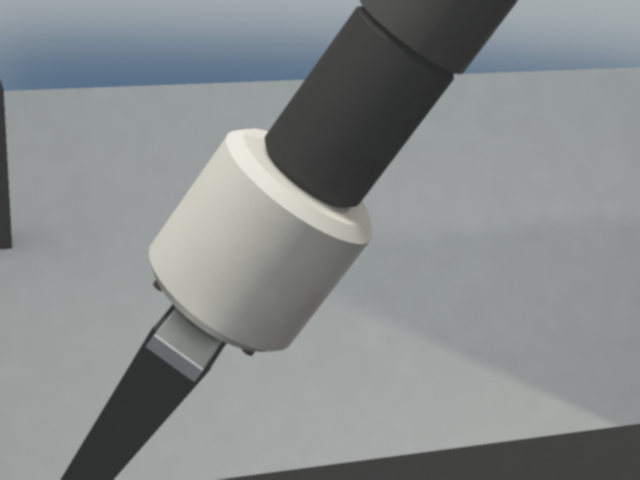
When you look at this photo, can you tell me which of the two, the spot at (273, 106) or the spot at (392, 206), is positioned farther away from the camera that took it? The spot at (273, 106).
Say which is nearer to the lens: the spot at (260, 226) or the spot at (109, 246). The spot at (260, 226).
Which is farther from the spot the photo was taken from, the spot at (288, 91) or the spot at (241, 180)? The spot at (288, 91).
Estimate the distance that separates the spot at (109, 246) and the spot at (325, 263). 290 cm.
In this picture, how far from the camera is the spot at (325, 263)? 42 cm.
